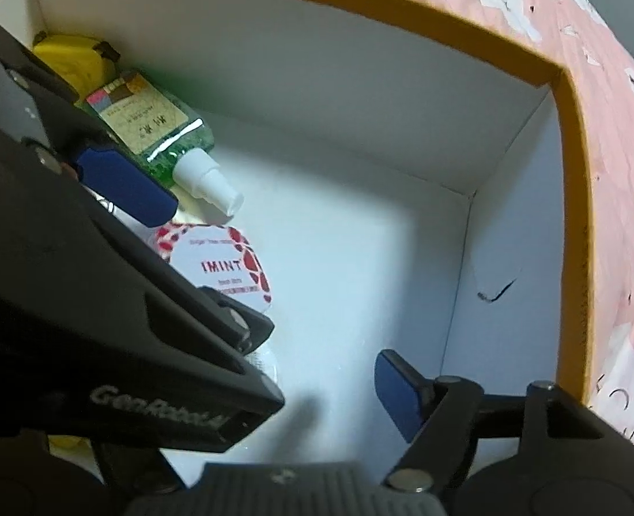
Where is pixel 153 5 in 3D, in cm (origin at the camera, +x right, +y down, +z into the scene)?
(-8.3, -13.2, 18.6)

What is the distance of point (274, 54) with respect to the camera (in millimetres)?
202

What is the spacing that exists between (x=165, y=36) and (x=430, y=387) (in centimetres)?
21.5

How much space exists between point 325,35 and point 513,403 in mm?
172

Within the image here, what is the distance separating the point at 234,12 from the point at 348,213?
123 millimetres

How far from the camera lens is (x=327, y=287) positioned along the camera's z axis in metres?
0.222

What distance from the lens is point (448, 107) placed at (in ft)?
0.661

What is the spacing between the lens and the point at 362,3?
0.164m

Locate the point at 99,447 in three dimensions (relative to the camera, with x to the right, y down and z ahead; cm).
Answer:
(-3.9, 3.4, 6.6)

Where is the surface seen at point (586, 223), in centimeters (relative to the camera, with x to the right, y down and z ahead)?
(9.0, -1.1, 12.3)

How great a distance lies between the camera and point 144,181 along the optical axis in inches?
6.12

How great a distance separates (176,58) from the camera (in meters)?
0.218

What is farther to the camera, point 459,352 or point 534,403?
point 459,352

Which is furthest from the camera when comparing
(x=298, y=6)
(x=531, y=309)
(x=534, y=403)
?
(x=298, y=6)

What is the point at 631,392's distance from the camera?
32.6cm

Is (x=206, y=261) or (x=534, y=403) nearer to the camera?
(x=534, y=403)

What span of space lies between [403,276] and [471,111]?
0.308 ft

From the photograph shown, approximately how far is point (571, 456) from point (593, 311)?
6.8cm

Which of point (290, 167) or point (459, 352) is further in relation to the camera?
point (290, 167)

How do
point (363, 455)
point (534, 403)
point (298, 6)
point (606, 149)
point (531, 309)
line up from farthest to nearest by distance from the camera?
point (606, 149) > point (363, 455) > point (298, 6) > point (531, 309) > point (534, 403)

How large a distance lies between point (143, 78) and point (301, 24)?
0.107m

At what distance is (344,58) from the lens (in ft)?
0.636

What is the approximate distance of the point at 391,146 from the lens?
0.783ft
